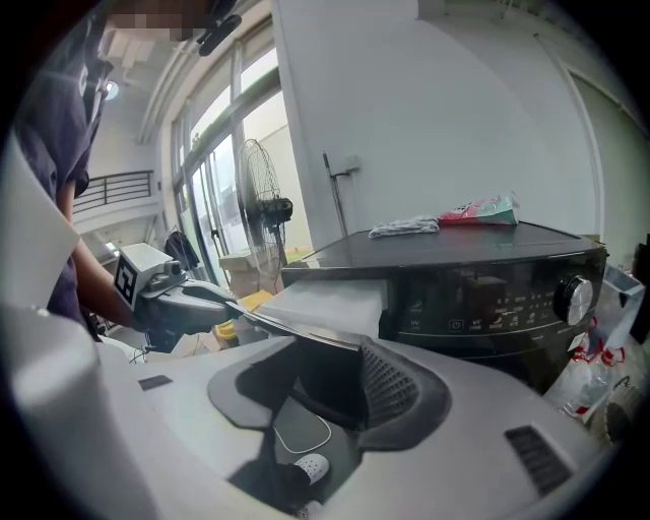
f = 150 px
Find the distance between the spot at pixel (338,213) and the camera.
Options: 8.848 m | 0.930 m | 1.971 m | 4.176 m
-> 0.930 m
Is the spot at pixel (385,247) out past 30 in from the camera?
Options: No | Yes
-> No
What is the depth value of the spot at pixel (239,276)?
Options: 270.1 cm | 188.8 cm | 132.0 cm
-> 132.0 cm
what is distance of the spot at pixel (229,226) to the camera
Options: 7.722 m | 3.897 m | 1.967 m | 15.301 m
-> 1.967 m
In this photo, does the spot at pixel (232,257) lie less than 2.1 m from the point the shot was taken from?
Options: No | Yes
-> Yes
